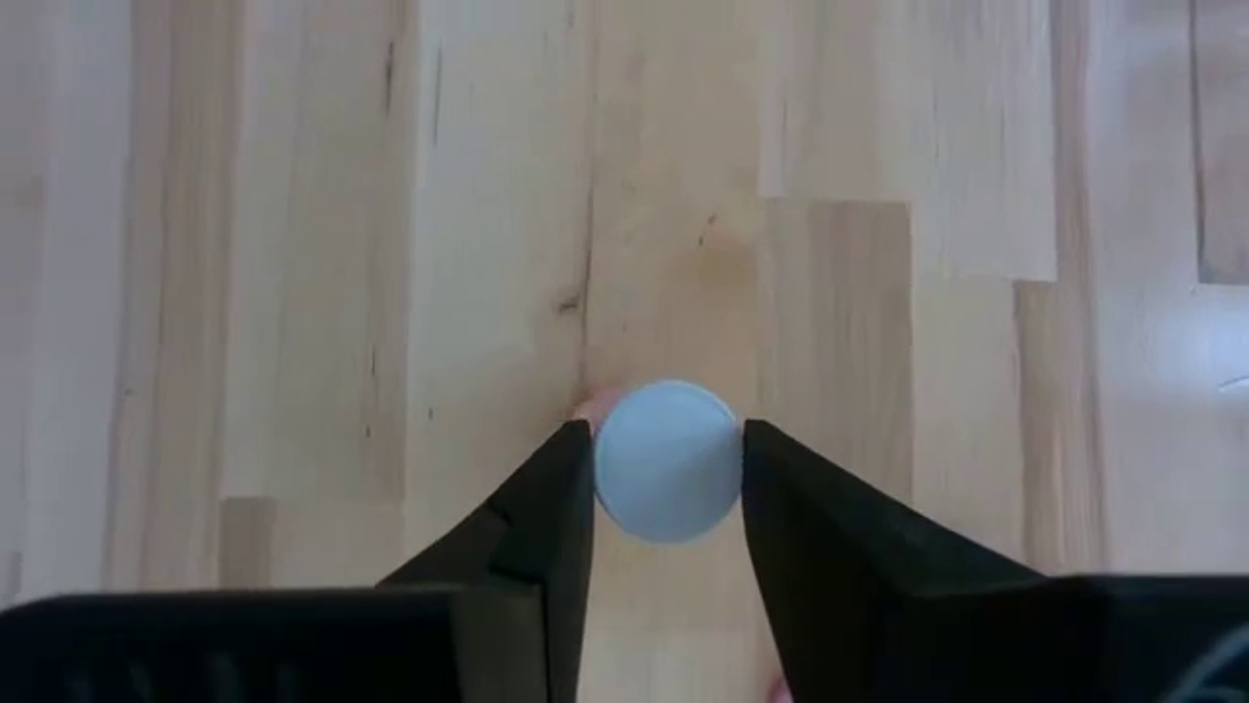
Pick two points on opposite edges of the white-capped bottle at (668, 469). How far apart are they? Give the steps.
Physical size ≈ 2.5 cm
Endpoints: (647, 384), (687, 539)
Size in the image = √((687 - 647)² + (539 - 384)²) = 160 px
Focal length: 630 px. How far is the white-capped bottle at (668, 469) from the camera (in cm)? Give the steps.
Depth = focal length × physical size / size in the image = 630 × 2.5 / 160 = 9.8 cm
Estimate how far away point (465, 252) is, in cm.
16.3
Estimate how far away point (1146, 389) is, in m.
0.18
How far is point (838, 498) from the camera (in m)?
0.07
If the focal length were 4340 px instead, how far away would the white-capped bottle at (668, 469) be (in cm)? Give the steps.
Depth = focal length × physical size / size in the image = 4340 × 2.5 / 160 = 67.8 cm
